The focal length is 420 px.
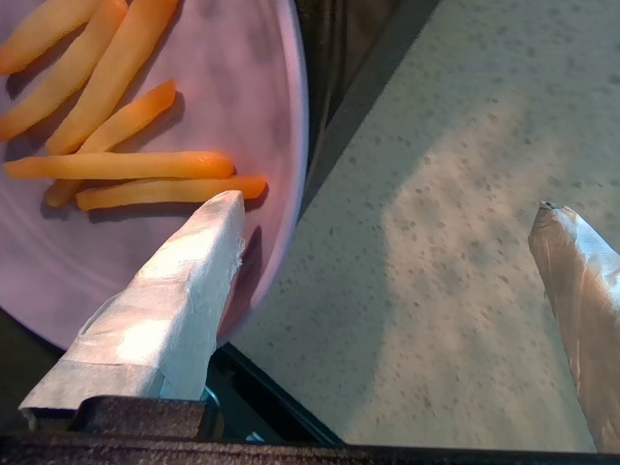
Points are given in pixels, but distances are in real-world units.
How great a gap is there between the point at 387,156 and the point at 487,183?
0.04 metres

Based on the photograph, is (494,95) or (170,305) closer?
(170,305)

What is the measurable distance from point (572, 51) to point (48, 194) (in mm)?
205

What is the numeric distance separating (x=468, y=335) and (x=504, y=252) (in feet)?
0.15

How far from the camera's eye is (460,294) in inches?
7.03

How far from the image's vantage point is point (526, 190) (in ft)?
0.50

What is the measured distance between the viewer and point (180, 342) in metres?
0.08

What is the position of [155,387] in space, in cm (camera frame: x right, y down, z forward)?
(-2.5, 2.5, 7.1)

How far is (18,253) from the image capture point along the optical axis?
196 millimetres

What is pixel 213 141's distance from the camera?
0.14 m

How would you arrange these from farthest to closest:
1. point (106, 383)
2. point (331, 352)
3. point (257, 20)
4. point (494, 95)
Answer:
point (331, 352) > point (494, 95) > point (257, 20) > point (106, 383)

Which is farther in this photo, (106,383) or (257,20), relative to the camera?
(257,20)

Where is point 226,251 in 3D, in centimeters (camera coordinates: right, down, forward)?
(-2.1, 0.5, 10.9)

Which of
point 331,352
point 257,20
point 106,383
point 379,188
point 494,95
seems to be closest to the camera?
point 106,383

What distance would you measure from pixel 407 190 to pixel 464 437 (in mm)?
128

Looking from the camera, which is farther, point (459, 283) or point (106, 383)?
point (459, 283)

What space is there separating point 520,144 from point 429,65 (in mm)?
46

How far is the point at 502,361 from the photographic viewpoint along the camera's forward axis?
0.18 meters

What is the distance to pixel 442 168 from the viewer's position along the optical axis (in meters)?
0.17

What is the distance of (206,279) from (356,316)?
133 mm

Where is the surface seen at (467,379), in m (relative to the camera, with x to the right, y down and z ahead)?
(0.075, 0.070, 0.190)

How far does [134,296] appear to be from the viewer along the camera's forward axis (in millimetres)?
86

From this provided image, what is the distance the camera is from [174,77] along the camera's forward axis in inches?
5.36
